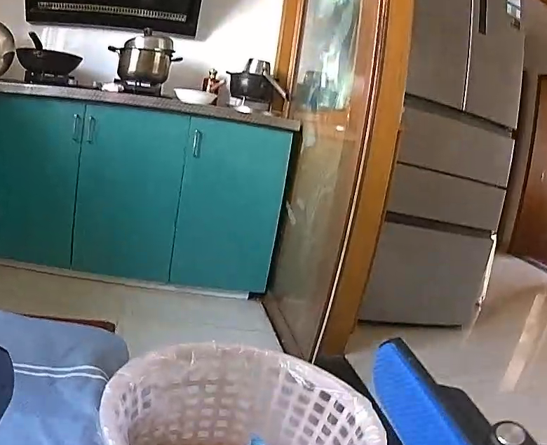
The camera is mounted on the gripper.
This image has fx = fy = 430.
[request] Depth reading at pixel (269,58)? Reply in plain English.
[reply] The camera is 2.18 m from pixel (269,58).
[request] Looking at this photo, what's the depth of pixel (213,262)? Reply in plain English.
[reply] The camera is 1.81 m from pixel (213,262).
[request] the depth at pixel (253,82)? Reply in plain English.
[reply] 2.00 m, roughly.
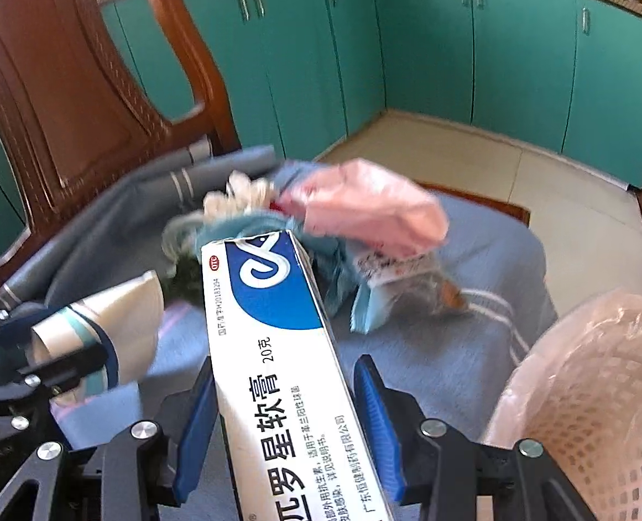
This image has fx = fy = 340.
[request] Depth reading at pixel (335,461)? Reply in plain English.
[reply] The camera is 0.08 m from pixel (335,461).
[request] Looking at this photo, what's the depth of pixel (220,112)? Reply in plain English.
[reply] The camera is 0.42 m from pixel (220,112).
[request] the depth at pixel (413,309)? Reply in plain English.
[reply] 0.22 m, roughly.
